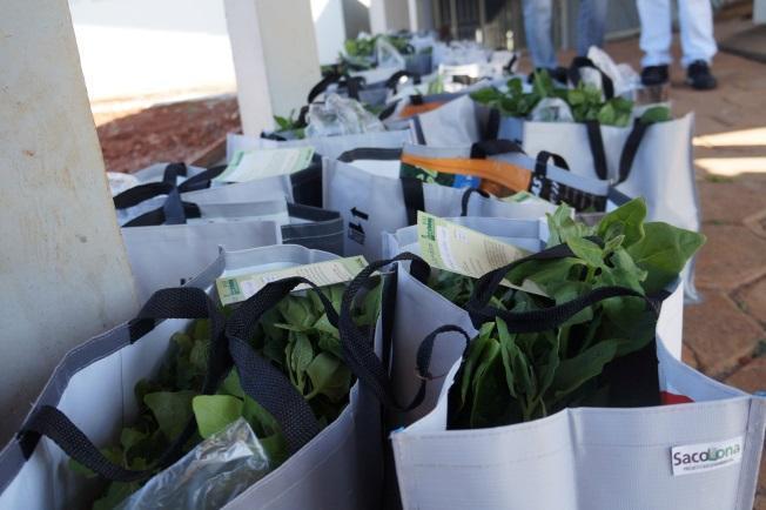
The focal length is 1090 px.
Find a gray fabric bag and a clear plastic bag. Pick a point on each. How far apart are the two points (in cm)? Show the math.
Gray fabric bag: pixel (400, 200), depth ≈ 173.9 cm
Clear plastic bag: pixel (340, 118), depth ≈ 220.5 cm
Gap across the image ≈ 22.2 cm
Depth gap = 220.5 − 173.9 = 46.6 cm
Total distance = √(gap across the image² + depth gap²) = √(22.2² + 46.6²) = 51.6 cm
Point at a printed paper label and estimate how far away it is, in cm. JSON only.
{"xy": [308, 272], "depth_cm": 141.6}
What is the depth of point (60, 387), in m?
1.25
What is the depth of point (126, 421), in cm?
134.1
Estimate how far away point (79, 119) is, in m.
1.36
